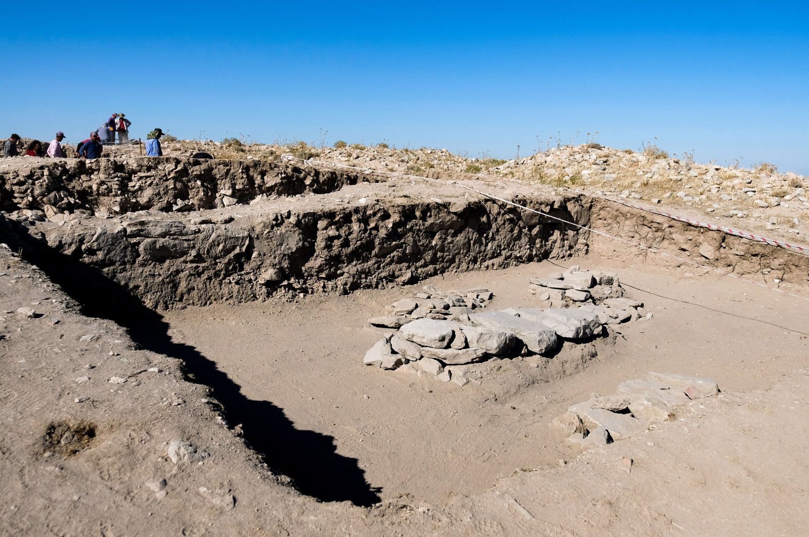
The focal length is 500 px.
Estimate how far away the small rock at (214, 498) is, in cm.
314.6
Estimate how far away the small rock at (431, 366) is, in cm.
659.8
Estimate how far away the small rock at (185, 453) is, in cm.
344.9
